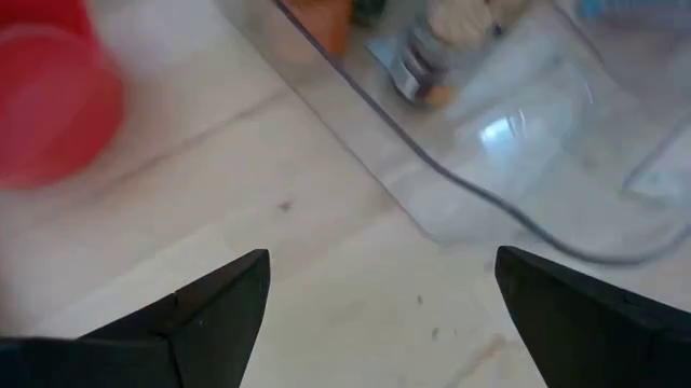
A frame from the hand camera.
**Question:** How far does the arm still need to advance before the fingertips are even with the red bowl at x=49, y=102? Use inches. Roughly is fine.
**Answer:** 4

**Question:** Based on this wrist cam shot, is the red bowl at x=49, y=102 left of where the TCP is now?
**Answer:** yep

